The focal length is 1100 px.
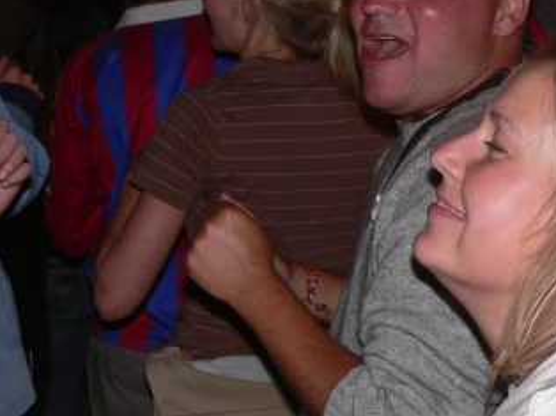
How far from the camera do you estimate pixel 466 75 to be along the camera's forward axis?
2.36 m

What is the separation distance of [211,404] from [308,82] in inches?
35.0

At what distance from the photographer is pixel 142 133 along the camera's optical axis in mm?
3377

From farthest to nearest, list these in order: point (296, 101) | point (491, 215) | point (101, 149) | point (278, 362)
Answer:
1. point (101, 149)
2. point (296, 101)
3. point (278, 362)
4. point (491, 215)

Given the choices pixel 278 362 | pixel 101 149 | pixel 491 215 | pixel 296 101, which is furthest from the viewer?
pixel 101 149

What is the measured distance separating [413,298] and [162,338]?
5.15 ft

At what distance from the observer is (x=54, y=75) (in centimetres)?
448

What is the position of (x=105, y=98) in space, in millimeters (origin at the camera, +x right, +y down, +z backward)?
(-538, -343, -3386)

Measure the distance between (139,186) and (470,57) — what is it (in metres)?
0.90

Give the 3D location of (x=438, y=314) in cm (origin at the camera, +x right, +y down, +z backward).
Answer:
(28, 19, -198)

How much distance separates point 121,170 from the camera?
11.3ft

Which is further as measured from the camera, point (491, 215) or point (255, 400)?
point (255, 400)

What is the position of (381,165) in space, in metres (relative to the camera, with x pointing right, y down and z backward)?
(0.23, -0.09, -2.47)

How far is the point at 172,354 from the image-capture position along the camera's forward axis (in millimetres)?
2987

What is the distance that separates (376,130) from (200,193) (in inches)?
19.0

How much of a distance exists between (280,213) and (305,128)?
8.9 inches

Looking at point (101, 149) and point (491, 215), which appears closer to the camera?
point (491, 215)

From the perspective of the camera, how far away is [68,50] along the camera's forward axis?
477 cm

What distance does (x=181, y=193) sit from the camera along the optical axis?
277 cm

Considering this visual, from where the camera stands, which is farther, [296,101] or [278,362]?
[296,101]

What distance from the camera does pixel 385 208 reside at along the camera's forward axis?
2.14m

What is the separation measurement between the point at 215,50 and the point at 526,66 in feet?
5.83

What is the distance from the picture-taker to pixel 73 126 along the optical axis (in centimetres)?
347
